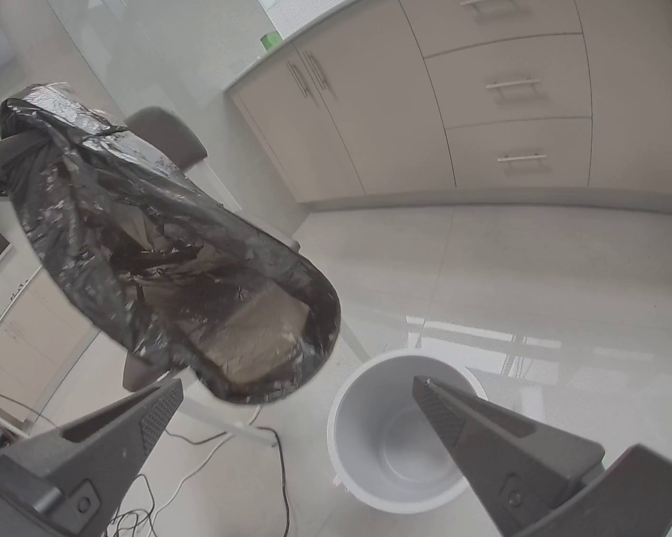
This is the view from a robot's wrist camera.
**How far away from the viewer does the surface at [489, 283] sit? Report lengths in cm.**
66.7 cm or so.

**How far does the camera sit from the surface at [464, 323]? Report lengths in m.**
Its depth is about 0.623 m.

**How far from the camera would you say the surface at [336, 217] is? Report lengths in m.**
Approximately 1.235 m.

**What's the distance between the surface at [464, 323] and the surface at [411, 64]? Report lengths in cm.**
Best guess: 73.3 cm.

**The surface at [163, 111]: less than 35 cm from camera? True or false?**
False.

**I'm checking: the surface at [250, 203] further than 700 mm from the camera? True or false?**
True.

